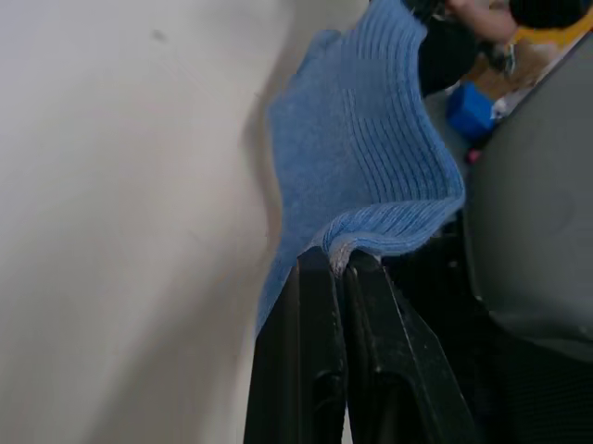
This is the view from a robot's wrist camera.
- how far behind point x=81, y=413, depth-wise, is point x=228, y=274? Report lengths in cm.
- Around 5 centimeters
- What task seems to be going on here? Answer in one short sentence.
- The gripper is picking up or moving a piece of blue ribbed fabric that looks like a sock.
- What's the depth of point x=400, y=157 in this frame? Report lengths in cm.
- Around 12 centimeters
- What distance is the blue sock at pixel x=358, y=167 from the camera at? Report lengths in cm.
- Around 13 centimeters
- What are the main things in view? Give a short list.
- Blue ribbed fabric, black gripper fingers, pale surface, grey rounded object, small blue object
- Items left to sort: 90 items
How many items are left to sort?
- 90 items
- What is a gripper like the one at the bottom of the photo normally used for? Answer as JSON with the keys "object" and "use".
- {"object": "gripper", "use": "grasping and moving things"}
